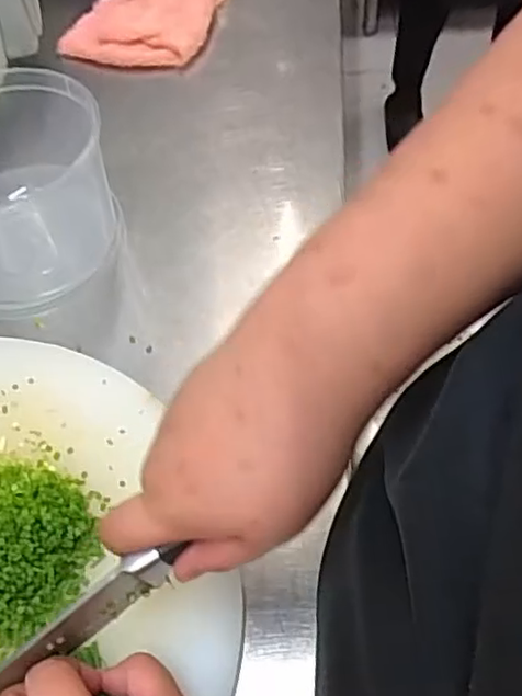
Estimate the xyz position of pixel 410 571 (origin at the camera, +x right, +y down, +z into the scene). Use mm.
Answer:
(50, 74, 237)

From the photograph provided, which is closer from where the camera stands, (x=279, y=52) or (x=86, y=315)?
(x=86, y=315)

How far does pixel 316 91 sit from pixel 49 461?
1.309 ft

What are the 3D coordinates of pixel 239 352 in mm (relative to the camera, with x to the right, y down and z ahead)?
(-8, 2, 277)

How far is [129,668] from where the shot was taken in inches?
12.88

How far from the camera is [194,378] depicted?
11.64 inches

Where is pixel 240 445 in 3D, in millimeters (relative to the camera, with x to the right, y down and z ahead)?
(-8, 37, 270)

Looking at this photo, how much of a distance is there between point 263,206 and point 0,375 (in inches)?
9.09

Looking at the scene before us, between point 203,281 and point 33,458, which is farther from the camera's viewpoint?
point 203,281

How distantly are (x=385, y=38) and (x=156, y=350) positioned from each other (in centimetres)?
185.6

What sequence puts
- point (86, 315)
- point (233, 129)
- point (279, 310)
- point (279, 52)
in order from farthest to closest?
point (279, 52)
point (233, 129)
point (86, 315)
point (279, 310)

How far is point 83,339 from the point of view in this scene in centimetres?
50.0

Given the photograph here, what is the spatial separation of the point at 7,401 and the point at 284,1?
48.0 cm

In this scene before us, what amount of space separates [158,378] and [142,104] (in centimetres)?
28.6

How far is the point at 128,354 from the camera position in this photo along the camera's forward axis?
0.493 metres

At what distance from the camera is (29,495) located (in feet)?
1.270

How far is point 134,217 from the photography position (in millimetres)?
575

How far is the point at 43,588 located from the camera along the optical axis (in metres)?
0.365

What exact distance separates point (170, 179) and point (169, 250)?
0.073 meters

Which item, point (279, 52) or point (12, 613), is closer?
point (12, 613)

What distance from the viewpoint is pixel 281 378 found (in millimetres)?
263

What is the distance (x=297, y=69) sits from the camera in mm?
673

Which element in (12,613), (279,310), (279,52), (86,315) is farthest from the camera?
(279,52)
